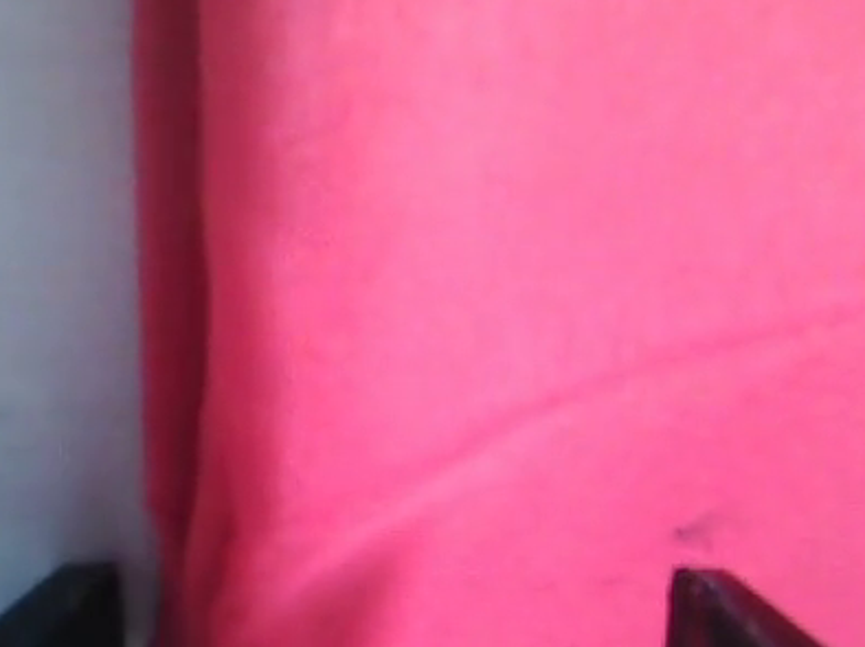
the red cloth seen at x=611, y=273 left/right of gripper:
right
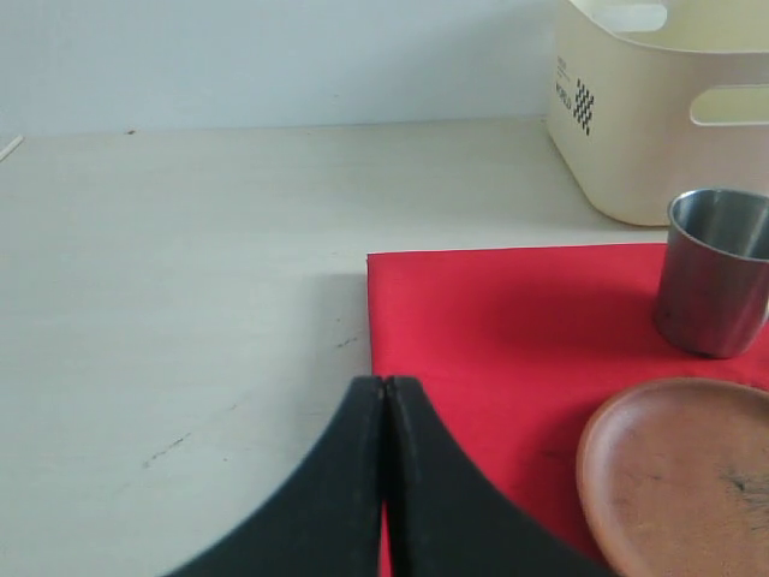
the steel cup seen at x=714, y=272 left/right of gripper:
right
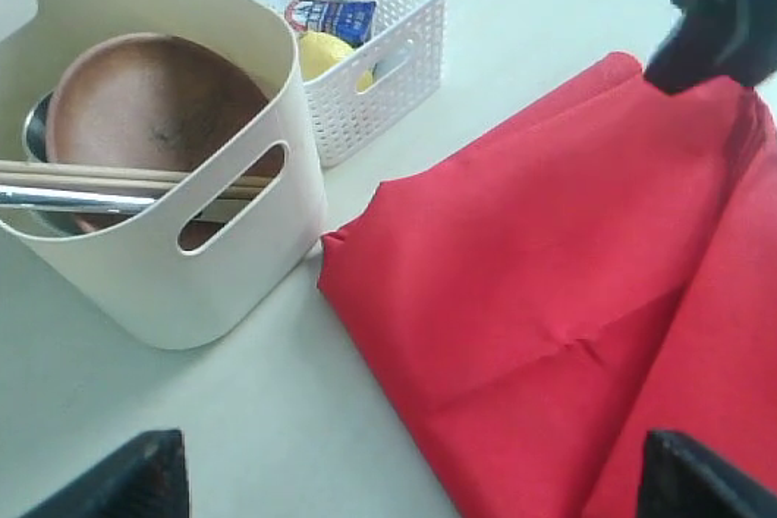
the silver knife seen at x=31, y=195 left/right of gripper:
left
